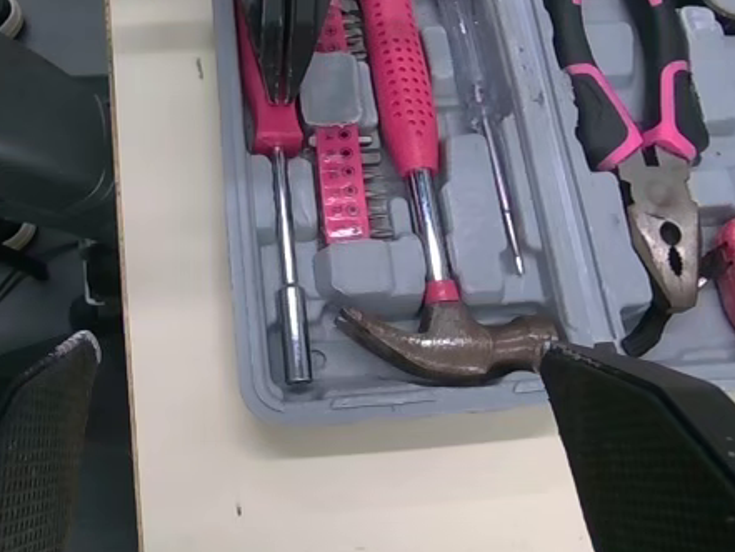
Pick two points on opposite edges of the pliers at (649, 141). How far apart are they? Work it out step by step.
Real span ~ 4.6 cm
Endpoints: (586, 156), (705, 129)
Span in the image = sqrt((705 - 586)**2 + (156 - 129)**2) = 122 px
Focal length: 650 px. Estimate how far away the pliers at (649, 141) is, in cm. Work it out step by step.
Distance from the camera = focal length * real span / span in the image = 650 * 4.6 / 122 = 24.5 cm
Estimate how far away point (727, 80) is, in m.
0.256
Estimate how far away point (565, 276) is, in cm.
22.6
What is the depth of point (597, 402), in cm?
8.5
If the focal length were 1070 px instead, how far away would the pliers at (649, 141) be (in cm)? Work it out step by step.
Distance from the camera = focal length * real span / span in the image = 1070 * 4.6 / 122 = 40.3 cm
